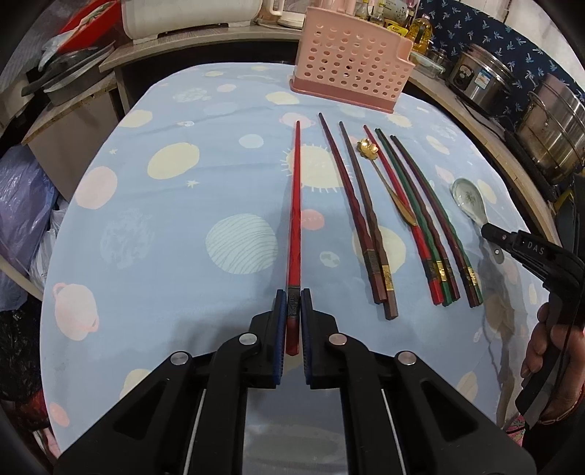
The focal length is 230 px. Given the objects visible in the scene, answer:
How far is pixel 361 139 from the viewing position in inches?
9.73

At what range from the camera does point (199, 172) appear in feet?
0.576

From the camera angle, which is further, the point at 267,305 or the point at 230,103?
the point at 230,103

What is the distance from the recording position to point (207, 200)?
0.162m

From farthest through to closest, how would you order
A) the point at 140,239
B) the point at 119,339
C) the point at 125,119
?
the point at 125,119, the point at 140,239, the point at 119,339

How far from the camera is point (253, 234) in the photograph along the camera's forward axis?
0.155m

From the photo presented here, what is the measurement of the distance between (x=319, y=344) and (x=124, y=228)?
15.8cm

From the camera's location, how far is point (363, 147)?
225 millimetres

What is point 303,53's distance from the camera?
0.242 metres

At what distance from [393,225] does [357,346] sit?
0.459 feet

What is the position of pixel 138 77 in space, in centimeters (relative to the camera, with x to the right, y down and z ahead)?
(-38.7, -40.0, 35.4)

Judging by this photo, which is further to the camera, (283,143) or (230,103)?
(230,103)

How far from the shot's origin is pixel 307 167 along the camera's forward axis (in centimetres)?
20.0

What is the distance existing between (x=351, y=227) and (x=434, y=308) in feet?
0.316

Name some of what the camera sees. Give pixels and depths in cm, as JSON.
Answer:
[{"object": "pink perforated holder", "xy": [350, 62], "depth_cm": 24.7}, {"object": "blue planet-print tablecloth", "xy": [175, 226], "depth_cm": 14.6}, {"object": "small gold spoon", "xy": [368, 149], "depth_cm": 22.5}]

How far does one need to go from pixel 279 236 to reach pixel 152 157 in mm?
150

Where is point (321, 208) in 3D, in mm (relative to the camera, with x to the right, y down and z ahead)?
(22, -23, 177)

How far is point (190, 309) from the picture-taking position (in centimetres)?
12.1
